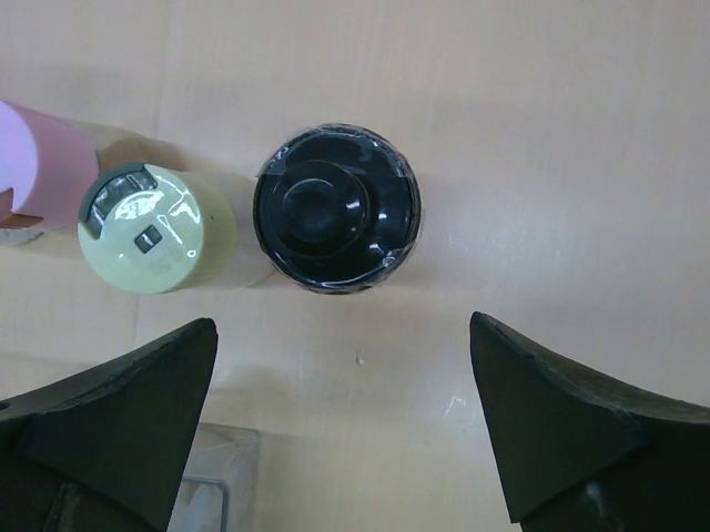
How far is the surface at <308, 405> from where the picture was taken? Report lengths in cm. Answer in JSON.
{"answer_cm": 26.3}
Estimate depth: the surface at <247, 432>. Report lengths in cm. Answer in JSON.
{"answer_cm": 26.6}
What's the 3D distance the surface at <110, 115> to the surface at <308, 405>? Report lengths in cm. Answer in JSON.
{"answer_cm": 20.9}
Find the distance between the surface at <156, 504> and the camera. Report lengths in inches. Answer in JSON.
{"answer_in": 4.1}
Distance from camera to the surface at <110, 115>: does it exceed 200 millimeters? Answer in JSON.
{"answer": true}
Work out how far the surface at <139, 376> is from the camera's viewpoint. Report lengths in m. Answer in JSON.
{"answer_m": 0.096}
